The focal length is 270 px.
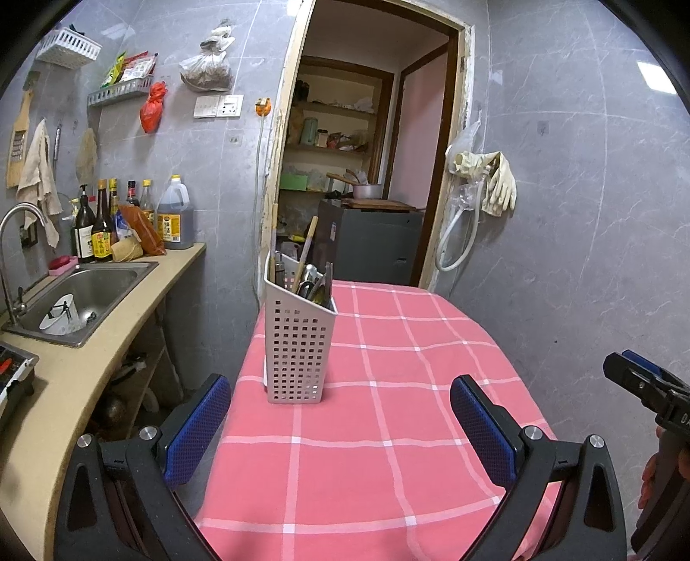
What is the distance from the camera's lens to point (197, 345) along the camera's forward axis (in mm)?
1036

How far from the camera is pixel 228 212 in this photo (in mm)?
843

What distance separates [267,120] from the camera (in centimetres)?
72.9

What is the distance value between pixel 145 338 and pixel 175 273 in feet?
1.369

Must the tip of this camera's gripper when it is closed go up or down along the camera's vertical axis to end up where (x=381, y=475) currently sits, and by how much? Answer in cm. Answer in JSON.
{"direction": "down", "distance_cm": 14.6}

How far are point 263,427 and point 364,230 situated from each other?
1228 millimetres

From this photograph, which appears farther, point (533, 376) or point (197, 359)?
point (197, 359)

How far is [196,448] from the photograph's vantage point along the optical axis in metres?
0.068

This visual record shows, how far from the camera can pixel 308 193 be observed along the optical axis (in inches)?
80.05

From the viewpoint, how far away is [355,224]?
1.336 meters

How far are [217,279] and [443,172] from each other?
3.371 feet

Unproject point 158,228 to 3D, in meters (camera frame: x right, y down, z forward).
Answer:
(-0.622, -0.246, 0.730)

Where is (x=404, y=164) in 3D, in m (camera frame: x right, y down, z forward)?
(0.462, -0.982, 1.701)

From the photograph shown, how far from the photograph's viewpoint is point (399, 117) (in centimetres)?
170.9

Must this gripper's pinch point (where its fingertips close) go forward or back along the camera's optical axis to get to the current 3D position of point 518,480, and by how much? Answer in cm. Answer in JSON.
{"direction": "back", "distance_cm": 8.6}

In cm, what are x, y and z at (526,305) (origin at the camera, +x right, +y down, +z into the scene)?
(63.4, 1.7, 74.7)

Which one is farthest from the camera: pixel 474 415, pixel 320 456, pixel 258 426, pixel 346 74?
pixel 346 74

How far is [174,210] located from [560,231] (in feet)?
4.042

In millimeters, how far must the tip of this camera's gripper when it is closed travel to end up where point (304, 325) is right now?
145

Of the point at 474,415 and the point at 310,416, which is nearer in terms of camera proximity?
the point at 474,415

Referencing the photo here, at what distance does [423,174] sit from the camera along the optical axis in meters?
1.465

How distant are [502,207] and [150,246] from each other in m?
1.195

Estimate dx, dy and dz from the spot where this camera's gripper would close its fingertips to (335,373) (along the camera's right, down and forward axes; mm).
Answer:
(-8, 74, 258)

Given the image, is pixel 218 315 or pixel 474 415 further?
pixel 218 315

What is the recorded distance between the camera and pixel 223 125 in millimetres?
694

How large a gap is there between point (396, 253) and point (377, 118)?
4.332ft

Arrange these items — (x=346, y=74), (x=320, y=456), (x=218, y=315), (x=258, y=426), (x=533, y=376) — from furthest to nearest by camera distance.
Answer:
1. (x=346, y=74)
2. (x=218, y=315)
3. (x=533, y=376)
4. (x=258, y=426)
5. (x=320, y=456)
